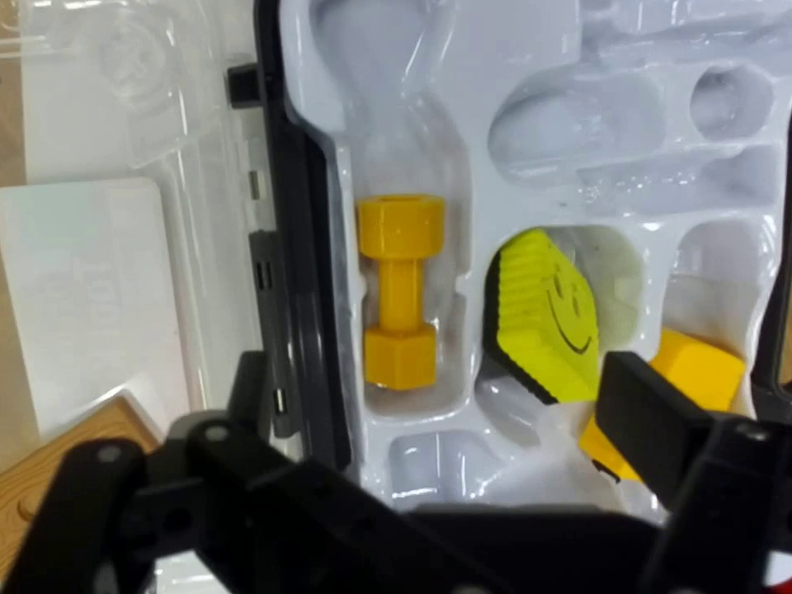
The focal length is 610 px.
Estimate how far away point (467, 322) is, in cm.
21.6
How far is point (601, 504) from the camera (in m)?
0.264
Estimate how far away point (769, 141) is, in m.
0.216
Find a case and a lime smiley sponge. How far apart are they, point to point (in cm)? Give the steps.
Case: at (538, 49), depth ≈ 20.5 cm
Lime smiley sponge: at (548, 317), depth ≈ 21.2 cm
Difference across the image ≈ 9.1 cm
Depth difference = 21.2 - 20.5 = 0.7 cm
Straight-line distance = √(difference across the image² + depth difference²) = √(9.1² + 0.7²) = 9.1 cm
